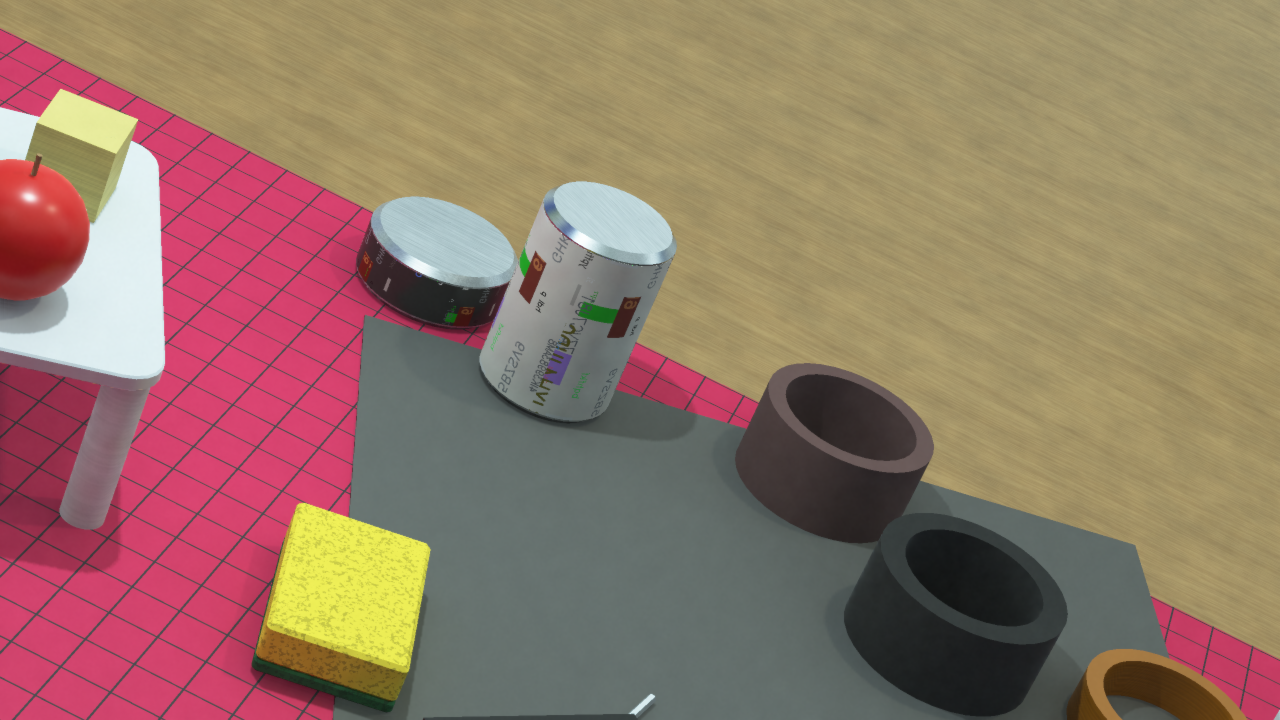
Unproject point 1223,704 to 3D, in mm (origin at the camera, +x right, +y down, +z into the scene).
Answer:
(301, 178, 1558)

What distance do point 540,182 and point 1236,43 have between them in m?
1.540

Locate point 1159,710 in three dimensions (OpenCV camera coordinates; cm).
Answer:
(27.2, 18.3, 157.8)

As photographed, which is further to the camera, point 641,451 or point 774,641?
point 641,451

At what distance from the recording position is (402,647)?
1339 millimetres

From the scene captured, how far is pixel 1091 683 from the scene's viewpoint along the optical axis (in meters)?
1.529

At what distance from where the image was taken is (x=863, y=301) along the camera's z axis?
128.97 inches

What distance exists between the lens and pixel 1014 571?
1.555 metres

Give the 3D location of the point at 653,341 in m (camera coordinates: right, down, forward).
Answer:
(0.014, -0.019, 3.034)

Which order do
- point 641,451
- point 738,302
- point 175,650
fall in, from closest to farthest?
point 175,650
point 641,451
point 738,302

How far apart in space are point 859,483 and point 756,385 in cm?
145.7

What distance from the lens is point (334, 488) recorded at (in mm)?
1473

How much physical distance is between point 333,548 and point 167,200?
1.092 ft

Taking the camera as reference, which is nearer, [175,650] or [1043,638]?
[175,650]

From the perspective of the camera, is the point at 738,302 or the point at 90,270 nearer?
the point at 90,270

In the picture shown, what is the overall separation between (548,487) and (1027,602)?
25.3 cm

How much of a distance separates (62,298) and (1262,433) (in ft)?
7.324

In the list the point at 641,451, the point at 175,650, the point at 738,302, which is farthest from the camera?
the point at 738,302

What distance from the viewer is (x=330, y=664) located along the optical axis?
52.24 inches

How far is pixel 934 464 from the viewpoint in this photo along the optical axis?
3.036 m

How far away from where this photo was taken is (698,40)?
369.3 centimetres

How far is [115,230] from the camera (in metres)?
1.414

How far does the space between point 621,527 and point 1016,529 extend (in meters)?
0.263
